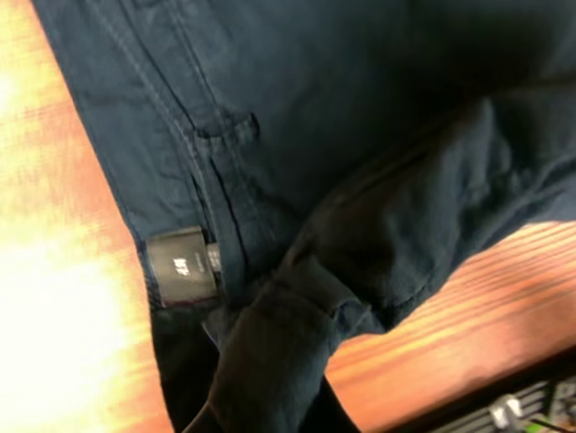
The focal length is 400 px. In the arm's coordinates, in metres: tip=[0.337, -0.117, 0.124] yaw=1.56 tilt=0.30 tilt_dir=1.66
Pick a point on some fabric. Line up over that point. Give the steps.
Fabric: pixel (355, 125)
Where the gripper would land: (201, 172)
Offset right in the image ≈ 0.091 m
Offset up in the image ≈ 0.019 m
Image right, in the arm's axes = (cos(yaw), sin(yaw)) = (cos(1.56), sin(1.56)) = (0.011, 1.000)
Image up, in the arm's axes = (-sin(yaw), cos(yaw)) = (-1.000, 0.011)
Move = offset right × image right + offset up × image up = 0.091 × (0.011, 1.000) + 0.019 × (-1.000, 0.011) = (-0.018, 0.091) m
New position = tip + move = (0.337, -0.117) + (-0.018, 0.091) = (0.319, -0.026) m
Length of the move = √((-0.018)² + 0.091²) = 0.093 m
Lined up to begin with (within 0.02 m)? 0.093 ≥ 0.02, so no
